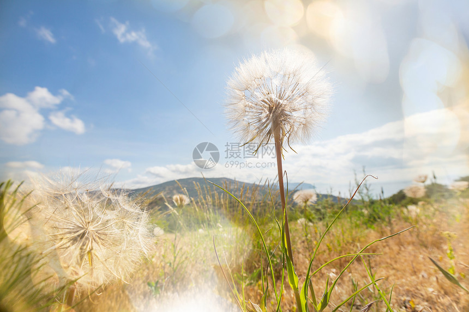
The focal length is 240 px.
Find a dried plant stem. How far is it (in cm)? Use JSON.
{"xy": [283, 202], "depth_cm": 17.4}
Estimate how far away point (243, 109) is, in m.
0.256
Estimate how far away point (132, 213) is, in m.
0.241
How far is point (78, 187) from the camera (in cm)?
22.4
